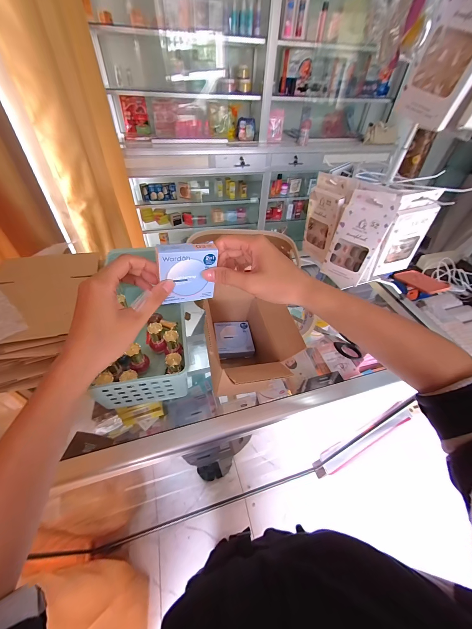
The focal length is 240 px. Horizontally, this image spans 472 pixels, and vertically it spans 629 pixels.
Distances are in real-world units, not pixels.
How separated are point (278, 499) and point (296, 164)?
1.90m

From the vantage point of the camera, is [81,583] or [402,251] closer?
[402,251]

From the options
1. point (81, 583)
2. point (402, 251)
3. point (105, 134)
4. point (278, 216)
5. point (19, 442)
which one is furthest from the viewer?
point (278, 216)

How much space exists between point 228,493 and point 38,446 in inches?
46.55

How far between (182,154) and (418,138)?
1783 millimetres

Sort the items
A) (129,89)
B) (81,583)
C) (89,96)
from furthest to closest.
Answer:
(129,89) → (89,96) → (81,583)

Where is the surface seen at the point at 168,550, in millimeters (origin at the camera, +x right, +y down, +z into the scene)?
(-281, 985, 1007)

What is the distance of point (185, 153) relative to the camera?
1.49 meters

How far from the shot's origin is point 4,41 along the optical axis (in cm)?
57.2

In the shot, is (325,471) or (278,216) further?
(278,216)

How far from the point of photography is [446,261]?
91.9 centimetres

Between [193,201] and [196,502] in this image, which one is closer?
[196,502]

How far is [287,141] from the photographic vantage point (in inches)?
71.19

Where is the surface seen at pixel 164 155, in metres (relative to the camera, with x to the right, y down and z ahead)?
(-0.448, -0.992, 1.502)

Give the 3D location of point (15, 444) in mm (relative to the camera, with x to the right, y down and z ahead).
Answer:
(-184, 108, 201)

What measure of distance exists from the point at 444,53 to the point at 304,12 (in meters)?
1.69

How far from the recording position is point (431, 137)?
1.83 m

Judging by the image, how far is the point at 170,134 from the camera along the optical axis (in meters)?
1.66

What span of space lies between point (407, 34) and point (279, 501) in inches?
54.94

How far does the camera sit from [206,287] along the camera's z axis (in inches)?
11.38

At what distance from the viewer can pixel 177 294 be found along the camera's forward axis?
10.92 inches

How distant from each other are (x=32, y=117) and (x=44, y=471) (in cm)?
91.4

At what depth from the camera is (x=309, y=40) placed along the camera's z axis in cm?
140.9
